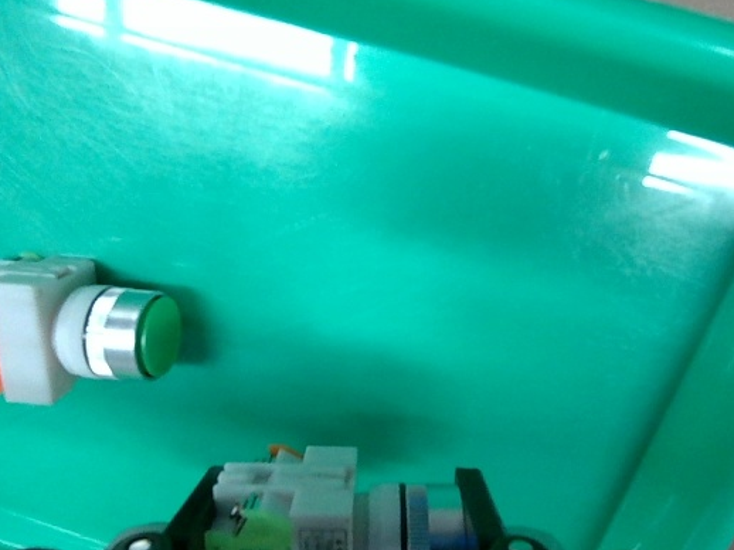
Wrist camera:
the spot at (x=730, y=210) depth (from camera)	14.8 cm.
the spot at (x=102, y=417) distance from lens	19.3 cm.
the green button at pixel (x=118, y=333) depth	15.5 cm.
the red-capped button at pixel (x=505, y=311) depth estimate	Red-capped button not visible.
